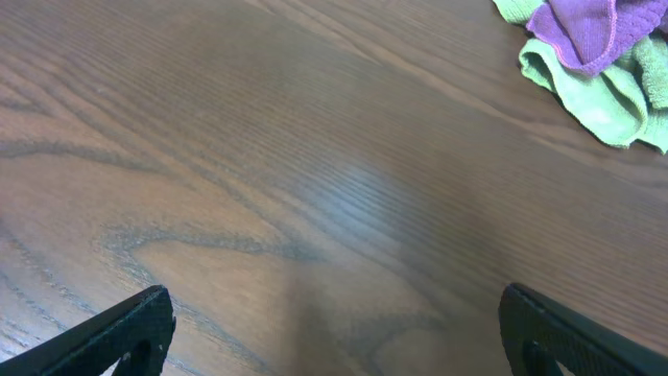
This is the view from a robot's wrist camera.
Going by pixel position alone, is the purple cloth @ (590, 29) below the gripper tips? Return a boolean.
false
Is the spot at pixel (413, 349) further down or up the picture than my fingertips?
down
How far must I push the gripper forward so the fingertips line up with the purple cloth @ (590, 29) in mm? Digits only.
253
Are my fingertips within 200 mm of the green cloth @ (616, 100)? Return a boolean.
false
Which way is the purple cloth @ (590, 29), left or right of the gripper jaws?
right
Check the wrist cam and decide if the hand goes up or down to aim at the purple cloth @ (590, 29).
up
